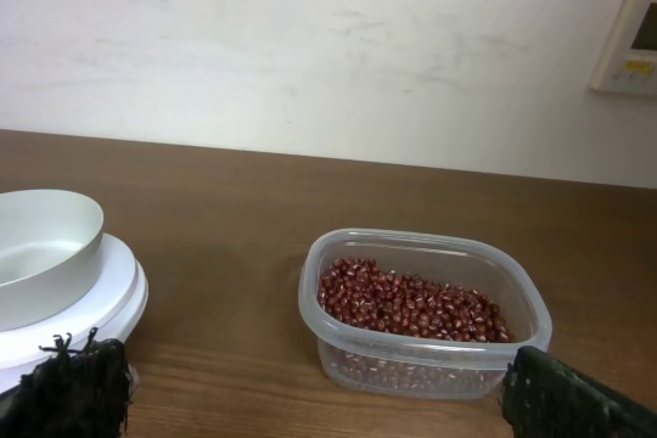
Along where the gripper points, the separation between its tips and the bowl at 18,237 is 0.204m.
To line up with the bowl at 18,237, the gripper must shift left.
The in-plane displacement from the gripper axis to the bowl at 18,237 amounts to 0.244m to the left and 0.073m down.
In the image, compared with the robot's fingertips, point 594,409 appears lower.
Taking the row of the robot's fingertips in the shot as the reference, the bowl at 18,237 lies above it.
